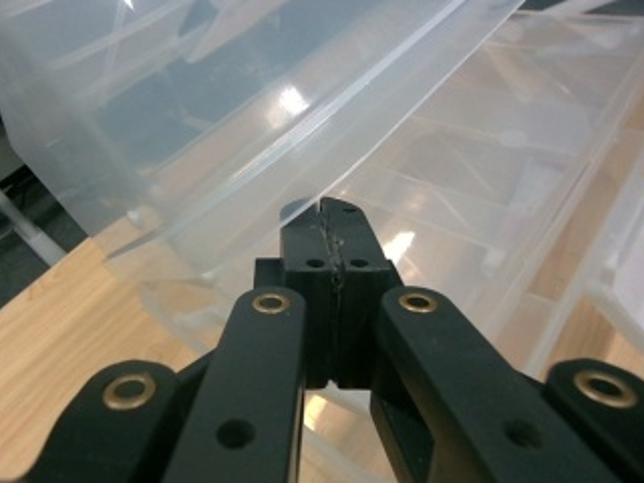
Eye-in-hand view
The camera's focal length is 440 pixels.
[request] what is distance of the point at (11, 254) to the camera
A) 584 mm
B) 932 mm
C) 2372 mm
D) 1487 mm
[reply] D
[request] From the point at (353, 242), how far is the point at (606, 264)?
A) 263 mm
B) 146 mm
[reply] B
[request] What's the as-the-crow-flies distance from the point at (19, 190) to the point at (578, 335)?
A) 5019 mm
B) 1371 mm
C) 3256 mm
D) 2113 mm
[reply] D
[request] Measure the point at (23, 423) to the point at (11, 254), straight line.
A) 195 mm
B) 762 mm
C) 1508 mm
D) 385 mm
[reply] C
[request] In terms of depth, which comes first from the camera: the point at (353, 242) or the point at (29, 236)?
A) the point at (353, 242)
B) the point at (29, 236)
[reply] A
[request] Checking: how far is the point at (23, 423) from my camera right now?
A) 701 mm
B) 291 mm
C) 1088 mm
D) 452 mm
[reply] B
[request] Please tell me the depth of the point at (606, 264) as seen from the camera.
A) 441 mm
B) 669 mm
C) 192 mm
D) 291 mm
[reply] C
